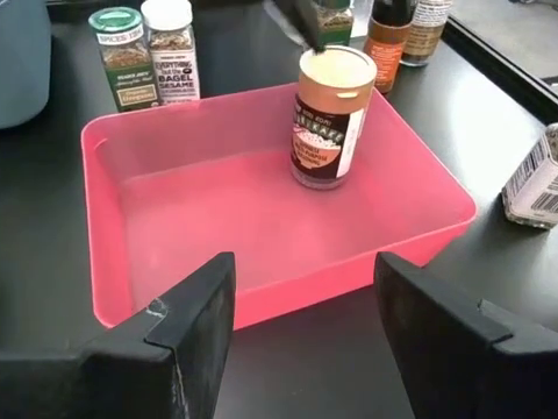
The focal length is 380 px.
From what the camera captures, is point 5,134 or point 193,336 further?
point 5,134

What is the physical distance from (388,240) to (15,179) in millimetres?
342

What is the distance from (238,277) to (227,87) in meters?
0.258

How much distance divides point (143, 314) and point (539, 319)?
31.6cm

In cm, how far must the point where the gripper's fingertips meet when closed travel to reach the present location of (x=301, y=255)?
19.9

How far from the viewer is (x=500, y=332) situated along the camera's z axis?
6.2 cm

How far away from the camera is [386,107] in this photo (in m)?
0.331

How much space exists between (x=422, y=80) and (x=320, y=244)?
11.76 inches

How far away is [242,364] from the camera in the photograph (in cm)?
25.4

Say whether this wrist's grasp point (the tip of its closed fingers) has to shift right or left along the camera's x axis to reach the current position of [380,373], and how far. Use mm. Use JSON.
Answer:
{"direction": "right", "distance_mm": 58}

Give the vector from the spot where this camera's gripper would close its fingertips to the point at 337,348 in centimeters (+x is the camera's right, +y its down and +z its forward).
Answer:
(3.0, 7.9, 15.4)

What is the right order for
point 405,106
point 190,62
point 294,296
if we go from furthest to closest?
point 405,106, point 190,62, point 294,296

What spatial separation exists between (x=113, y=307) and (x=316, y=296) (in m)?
0.133

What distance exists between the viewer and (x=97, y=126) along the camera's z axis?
30.1 cm

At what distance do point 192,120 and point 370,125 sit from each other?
16.5 centimetres

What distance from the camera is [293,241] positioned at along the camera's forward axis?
1.038 ft

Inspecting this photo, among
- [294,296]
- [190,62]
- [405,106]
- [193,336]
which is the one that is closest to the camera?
[193,336]

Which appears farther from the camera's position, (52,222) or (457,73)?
(457,73)

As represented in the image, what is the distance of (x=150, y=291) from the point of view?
0.925 ft

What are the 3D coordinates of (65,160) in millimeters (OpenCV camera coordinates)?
(-208, -48, 366)

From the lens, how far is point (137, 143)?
1.075ft

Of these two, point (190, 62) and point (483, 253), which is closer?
point (483, 253)

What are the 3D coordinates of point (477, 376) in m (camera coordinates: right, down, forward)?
(0.033, 0.028, 0.063)

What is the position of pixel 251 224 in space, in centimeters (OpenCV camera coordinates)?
(-2.3, 1.2, 32.6)

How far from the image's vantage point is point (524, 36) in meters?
2.477

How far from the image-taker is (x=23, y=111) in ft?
1.236

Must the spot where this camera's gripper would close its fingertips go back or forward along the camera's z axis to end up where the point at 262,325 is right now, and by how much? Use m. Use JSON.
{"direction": "forward", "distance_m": 0.162}
